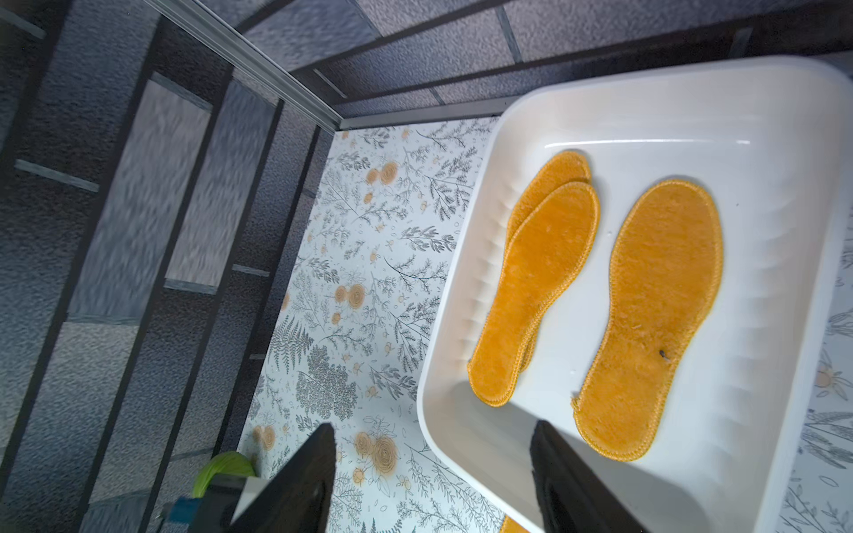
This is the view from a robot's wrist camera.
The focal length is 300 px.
> How far left or right should I steer the arm to line up with the fuzzy orange foot-shaped insole at (667, 250)? Report lengths in centimetres. Format: JSON Use signs: + is right.
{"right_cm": 20.6}
> What depth would a depth sensor at the camera report for the fuzzy orange foot-shaped insole at (667, 250)? Report lengths in centimetres. Format: JSON
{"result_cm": 26.1}
